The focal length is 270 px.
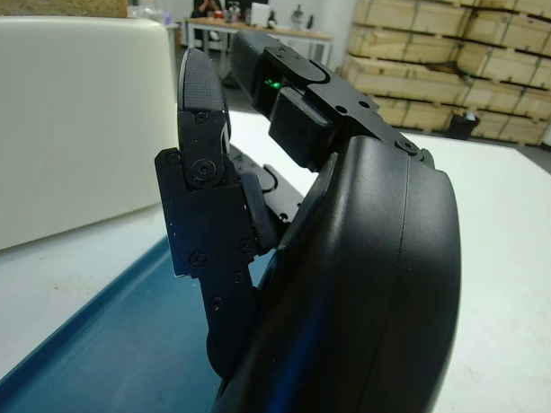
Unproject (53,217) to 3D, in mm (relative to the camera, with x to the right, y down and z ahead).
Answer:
(-187, 9, 222)

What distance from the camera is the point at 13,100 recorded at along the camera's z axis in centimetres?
16.8

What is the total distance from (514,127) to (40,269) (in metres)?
2.889

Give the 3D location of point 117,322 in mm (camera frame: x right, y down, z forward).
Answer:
(-106, 78, 180)

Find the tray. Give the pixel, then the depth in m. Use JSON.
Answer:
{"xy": [96, 355], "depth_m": 0.162}

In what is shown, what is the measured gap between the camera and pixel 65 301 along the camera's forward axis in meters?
0.191

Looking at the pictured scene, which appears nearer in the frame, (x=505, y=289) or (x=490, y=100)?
(x=505, y=289)

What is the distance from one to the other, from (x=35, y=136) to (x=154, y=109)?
0.277 feet

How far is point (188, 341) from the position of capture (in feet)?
0.582

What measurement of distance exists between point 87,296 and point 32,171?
0.335 feet

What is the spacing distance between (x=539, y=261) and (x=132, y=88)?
0.438 m

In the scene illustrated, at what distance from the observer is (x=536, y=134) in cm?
211.8

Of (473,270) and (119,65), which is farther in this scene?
(473,270)

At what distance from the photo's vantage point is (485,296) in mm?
248

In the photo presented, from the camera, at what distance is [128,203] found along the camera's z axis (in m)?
0.256

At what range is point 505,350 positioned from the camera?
8.16 inches

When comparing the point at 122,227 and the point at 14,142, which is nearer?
the point at 14,142

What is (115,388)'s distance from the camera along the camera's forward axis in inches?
5.93
